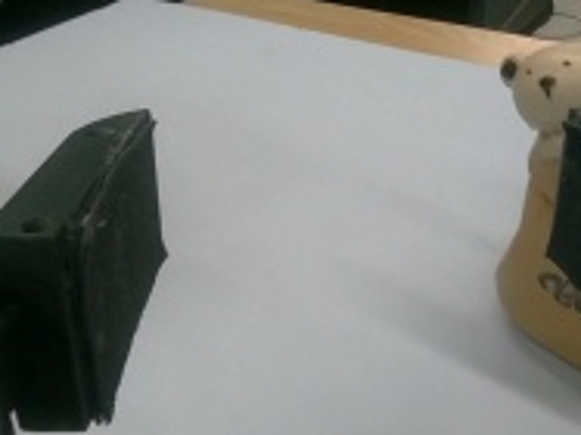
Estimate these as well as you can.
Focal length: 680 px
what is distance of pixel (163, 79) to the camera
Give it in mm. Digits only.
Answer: 447
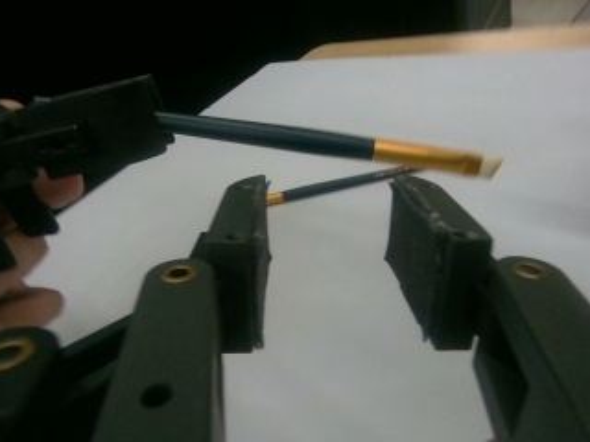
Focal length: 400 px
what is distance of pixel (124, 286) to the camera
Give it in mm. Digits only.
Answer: 308
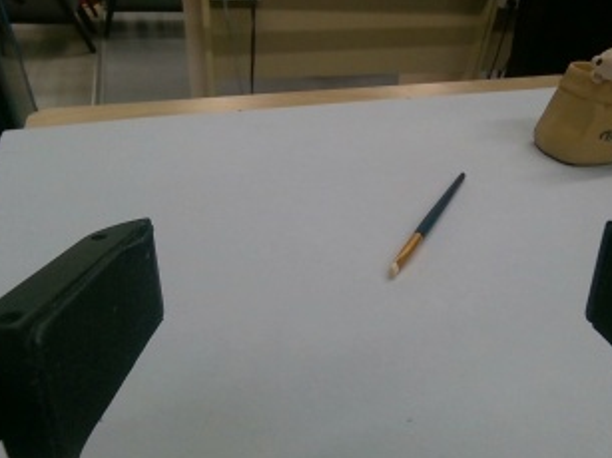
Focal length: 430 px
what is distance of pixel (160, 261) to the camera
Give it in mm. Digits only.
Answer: 251
